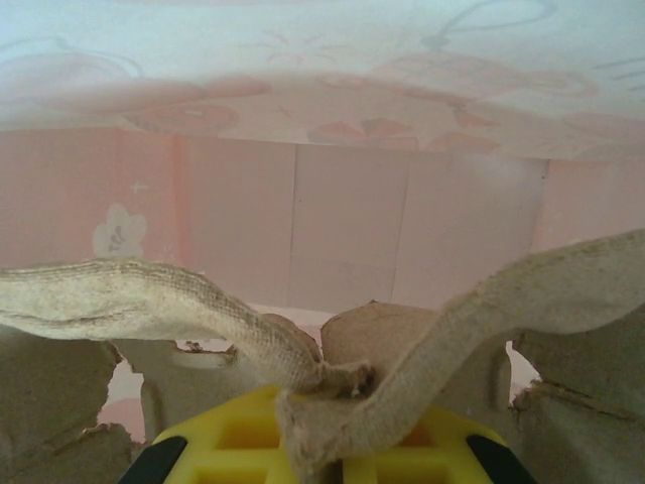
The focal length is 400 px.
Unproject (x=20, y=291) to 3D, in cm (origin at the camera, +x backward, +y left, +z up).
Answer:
(-6.5, 4.9, -0.8)

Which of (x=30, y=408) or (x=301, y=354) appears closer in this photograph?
(x=301, y=354)

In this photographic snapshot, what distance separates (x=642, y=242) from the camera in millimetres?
61

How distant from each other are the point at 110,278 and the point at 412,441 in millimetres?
56

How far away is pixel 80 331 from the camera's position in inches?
2.75

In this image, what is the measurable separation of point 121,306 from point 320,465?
0.040 metres

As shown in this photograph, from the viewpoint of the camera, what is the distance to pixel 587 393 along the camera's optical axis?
9.0cm

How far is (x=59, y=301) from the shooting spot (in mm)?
65

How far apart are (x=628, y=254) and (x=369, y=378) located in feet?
0.151

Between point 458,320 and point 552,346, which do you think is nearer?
point 458,320

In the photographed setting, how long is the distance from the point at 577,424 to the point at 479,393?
0.077ft

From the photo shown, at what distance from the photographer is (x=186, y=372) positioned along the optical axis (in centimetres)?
9.9

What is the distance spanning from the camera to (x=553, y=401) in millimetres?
93

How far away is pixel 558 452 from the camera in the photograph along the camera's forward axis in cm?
9.2

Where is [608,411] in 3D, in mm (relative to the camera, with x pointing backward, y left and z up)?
(-88, -65, -38)

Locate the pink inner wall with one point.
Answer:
(303,212)

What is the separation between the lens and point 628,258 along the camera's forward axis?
0.061 meters

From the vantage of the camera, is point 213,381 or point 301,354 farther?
point 213,381
